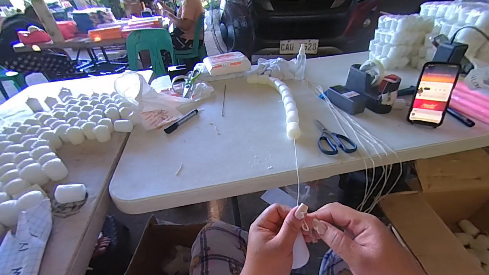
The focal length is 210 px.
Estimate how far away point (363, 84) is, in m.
0.631
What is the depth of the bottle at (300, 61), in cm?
88.1
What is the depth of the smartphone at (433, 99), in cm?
56.8
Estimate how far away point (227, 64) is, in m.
0.940
